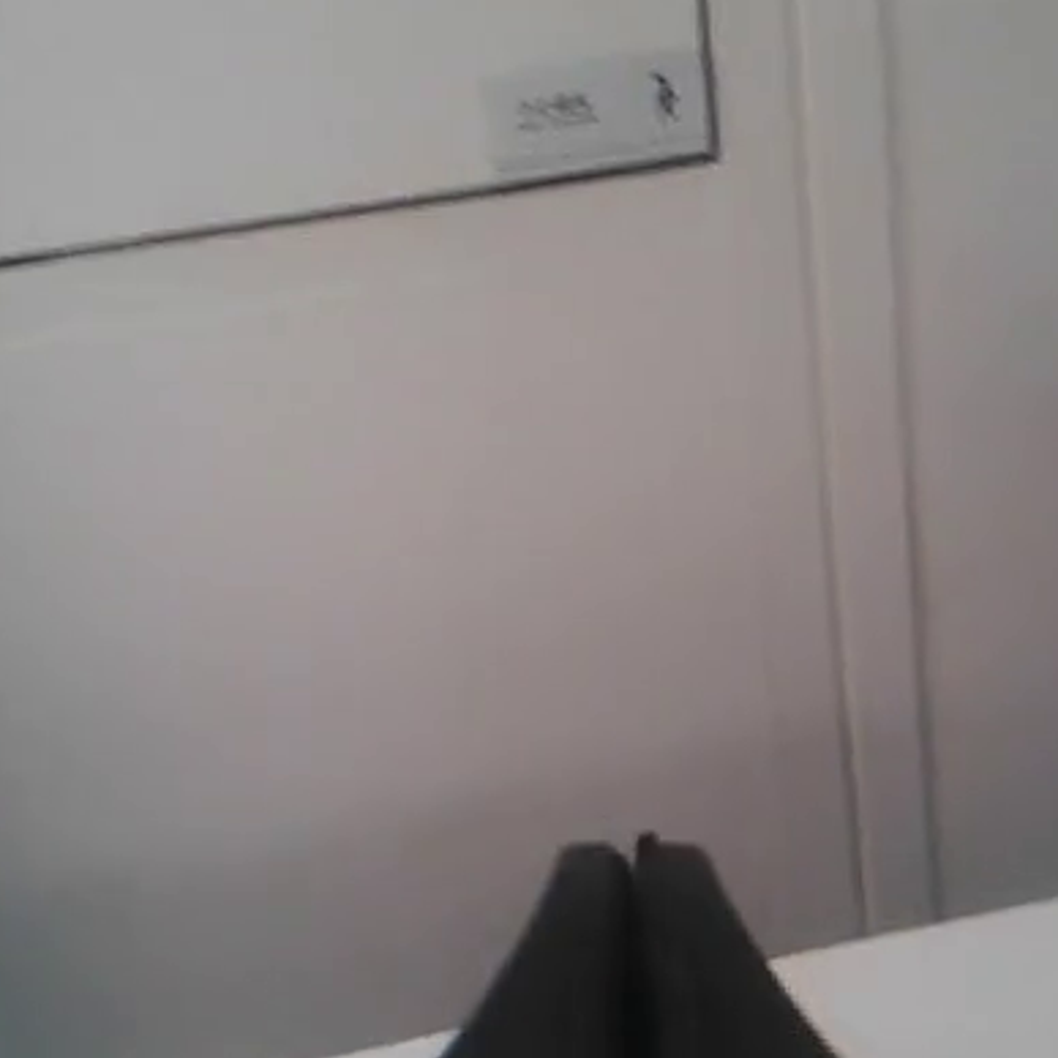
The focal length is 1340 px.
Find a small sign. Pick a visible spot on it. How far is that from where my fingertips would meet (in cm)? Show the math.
Where the fingertips would meet: pixel (630, 941), depth ~ 12.0 cm
Small sign: pixel (606, 113), depth ~ 90.4 cm
Ahead = object depth - fingertip depth = 90.4 - 12.0 = 78.4 cm
Right of the fingertips ~ -0.5 cm
Down from the fingertips ~ -34.7 cm
Straight-line distance = sqrt(ahead**2 + right**2 + down**2) = sqrt(78.4**2 + (-0.5)**2 + (-34.7)**2) = 85.7 cm
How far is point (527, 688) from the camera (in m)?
1.004
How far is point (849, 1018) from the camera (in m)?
0.622
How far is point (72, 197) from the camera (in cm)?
87.5
